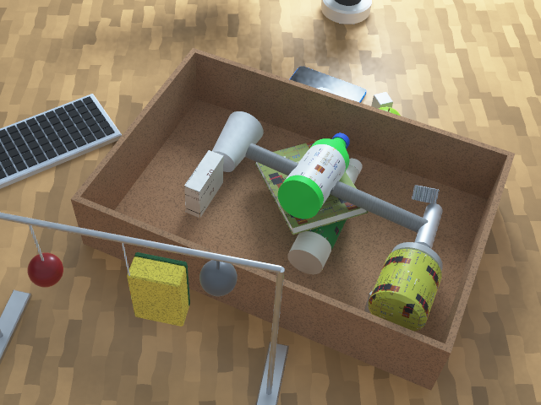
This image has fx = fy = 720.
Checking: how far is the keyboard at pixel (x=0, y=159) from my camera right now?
Approximately 1.276 m.
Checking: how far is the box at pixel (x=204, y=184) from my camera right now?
Approximately 1.183 m.
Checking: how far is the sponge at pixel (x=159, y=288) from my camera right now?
Approximately 0.859 m.
